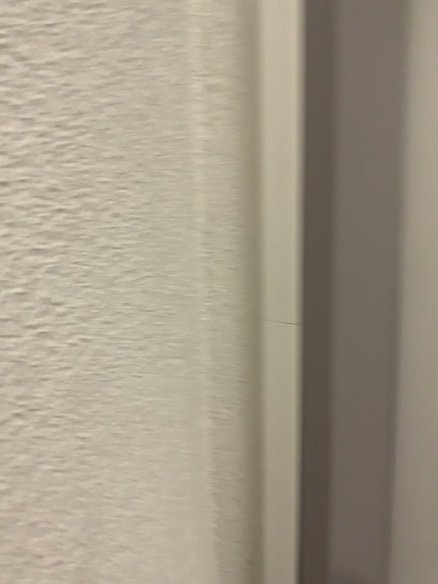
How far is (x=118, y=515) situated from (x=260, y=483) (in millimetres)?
231

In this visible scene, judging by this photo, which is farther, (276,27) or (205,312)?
(205,312)

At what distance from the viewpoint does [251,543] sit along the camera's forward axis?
20.3 inches

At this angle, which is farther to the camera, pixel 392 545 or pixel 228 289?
pixel 392 545

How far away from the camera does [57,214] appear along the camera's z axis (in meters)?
0.24

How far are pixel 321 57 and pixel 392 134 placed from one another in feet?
0.38

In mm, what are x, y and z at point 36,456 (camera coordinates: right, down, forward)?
(-84, 79, 227)

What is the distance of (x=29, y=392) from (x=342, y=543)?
0.45 metres

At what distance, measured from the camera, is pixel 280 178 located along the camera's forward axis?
396 mm

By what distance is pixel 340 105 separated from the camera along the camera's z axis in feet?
1.32

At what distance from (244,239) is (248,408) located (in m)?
0.17

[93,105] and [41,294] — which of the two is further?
[93,105]

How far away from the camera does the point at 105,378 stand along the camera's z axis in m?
0.29

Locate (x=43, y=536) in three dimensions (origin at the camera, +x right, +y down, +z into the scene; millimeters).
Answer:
(-79, 114, 222)

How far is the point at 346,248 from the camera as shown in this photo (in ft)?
1.56

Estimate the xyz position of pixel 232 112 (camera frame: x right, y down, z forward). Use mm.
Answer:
(13, -158, 444)

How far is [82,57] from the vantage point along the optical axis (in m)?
0.26

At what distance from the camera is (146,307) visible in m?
0.35

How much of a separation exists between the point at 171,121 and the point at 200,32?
93 millimetres

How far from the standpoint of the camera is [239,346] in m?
0.46

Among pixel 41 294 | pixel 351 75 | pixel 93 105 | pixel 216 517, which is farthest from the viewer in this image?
pixel 216 517

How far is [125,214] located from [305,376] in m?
0.21

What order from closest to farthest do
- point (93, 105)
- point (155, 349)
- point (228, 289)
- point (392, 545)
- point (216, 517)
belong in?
point (93, 105)
point (155, 349)
point (228, 289)
point (216, 517)
point (392, 545)
